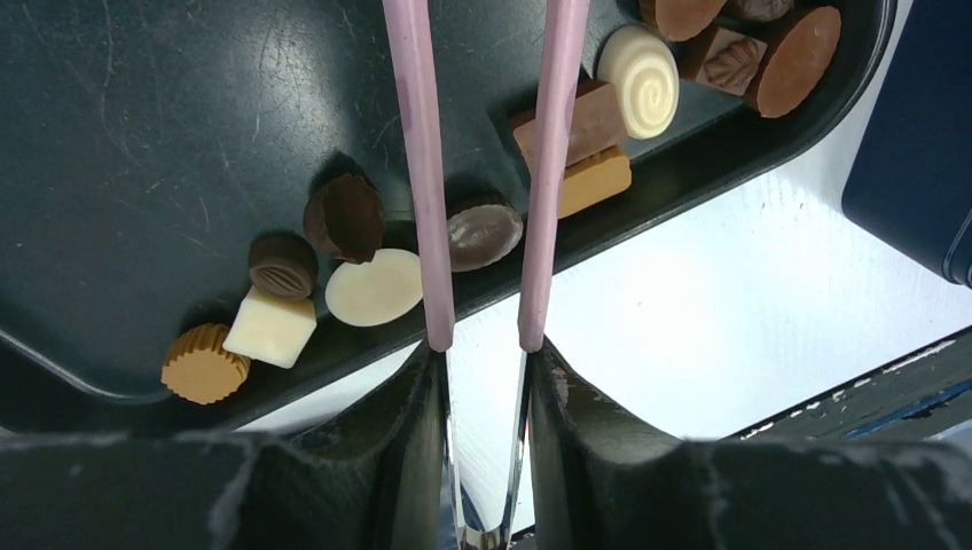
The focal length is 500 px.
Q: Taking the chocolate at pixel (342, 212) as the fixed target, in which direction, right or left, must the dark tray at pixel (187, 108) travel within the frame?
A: Right
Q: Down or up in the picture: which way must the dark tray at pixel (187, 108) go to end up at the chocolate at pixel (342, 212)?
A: Down
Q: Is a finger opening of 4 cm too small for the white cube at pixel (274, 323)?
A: Nope
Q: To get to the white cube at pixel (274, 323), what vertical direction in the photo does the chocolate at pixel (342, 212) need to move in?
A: Down
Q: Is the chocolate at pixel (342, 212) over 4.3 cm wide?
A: Nope
